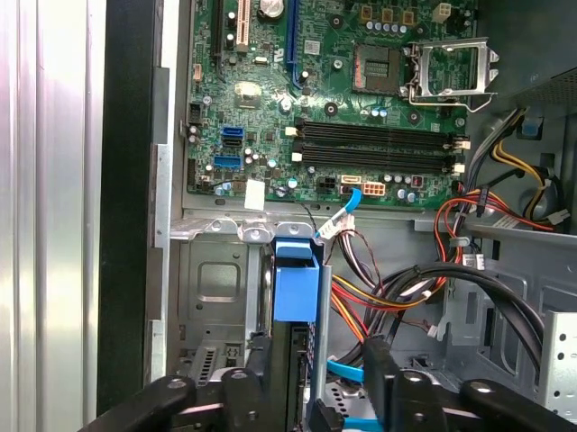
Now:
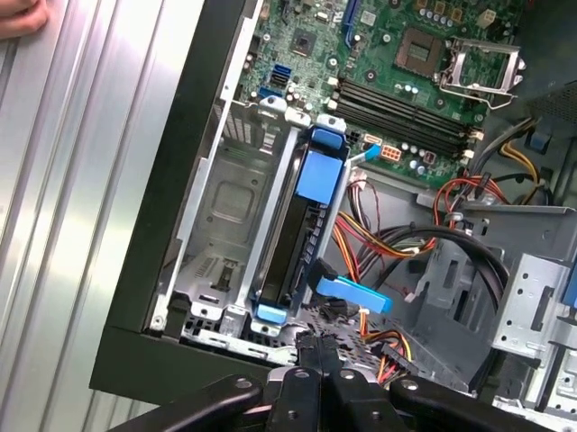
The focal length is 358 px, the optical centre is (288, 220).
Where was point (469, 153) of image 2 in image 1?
[459, 167]
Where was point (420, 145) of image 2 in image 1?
[403, 170]
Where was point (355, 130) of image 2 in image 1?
[329, 174]
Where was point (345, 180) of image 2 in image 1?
[328, 281]
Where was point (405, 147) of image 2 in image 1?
[388, 178]
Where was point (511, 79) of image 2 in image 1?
[486, 75]
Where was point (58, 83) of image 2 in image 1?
out of view
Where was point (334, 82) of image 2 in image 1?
[293, 131]
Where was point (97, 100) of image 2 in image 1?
[46, 213]
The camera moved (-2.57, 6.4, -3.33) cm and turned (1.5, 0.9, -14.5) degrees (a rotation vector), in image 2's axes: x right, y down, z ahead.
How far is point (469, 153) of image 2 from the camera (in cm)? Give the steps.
Same point in image 1: (459, 167)
Lens distortion: small
Corrected for the turn = (459, 167) rotated by (-1.5, -0.9, 14.5) degrees = (458, 220)
Parallax in y = 220 - 153 = 67 px
Pixels from centre = 220 - 220 = 0 px
Depth = (focal length * move down - pixels from centre * move ahead) / parallax = (358 * 6.4 - 0 * (-3.33)) / 67 = (2291.2 - 0) / 67 = 2291.2 / 67 = 34.2 cm
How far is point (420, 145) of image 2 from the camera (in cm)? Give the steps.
Same point in image 1: (403, 170)
Lens distortion: small
Corrected for the turn = (403, 170) rotated by (-1.5, -0.9, 14.5) degrees = (404, 209)
Parallax in y = 209 - 145 = 64 px
Pixels from centre = 209 - 220 = -11 px
Depth = (focal length * move down - pixels from centre * move ahead) / parallax = (358 * 6.4 - (-11) * (-3.33)) / 64 = (2291.2 - 36.63) / 64 = 2254.57 / 64 = 35.2 cm
